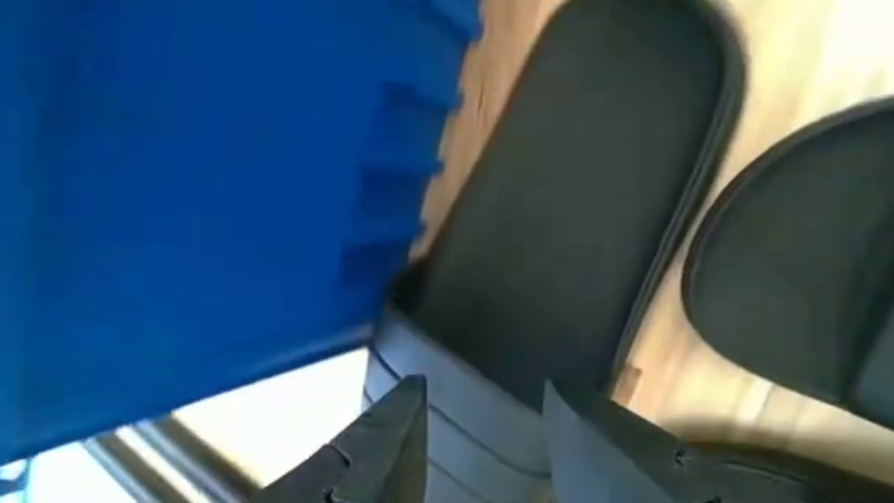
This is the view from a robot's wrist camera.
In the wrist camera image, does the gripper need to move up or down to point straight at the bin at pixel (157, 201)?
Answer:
Up
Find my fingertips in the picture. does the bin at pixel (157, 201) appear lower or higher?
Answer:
Higher
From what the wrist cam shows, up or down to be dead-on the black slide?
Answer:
Down
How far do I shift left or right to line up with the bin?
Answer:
3.3 in to the left
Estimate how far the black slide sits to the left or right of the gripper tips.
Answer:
0.1 in to the left
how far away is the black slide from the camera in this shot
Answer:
Roughly 7.9 in
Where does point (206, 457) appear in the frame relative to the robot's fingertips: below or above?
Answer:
Below
